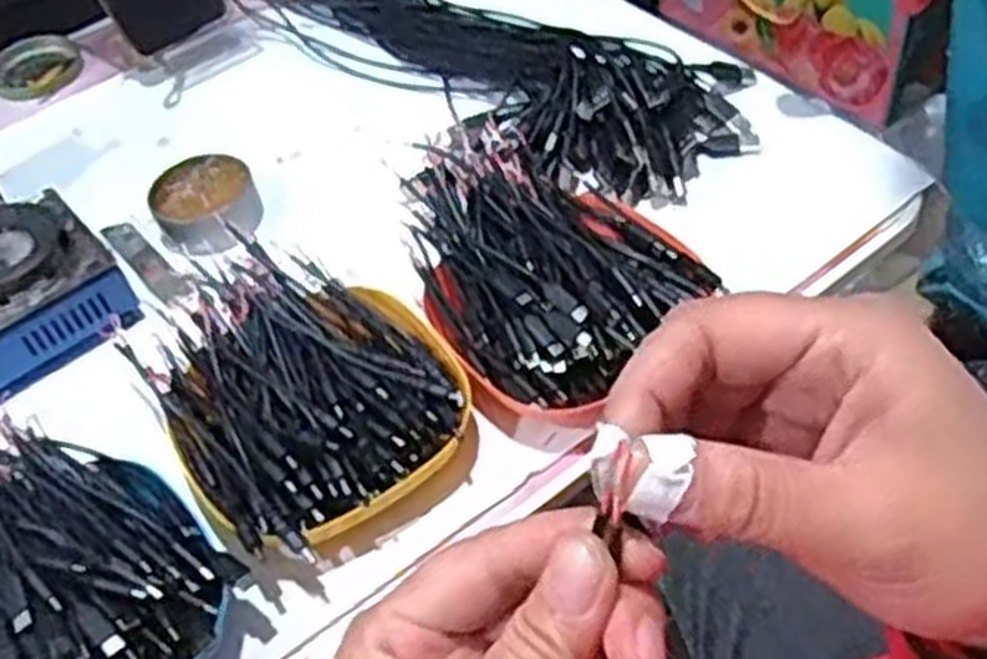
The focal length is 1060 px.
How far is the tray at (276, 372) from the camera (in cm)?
53.4
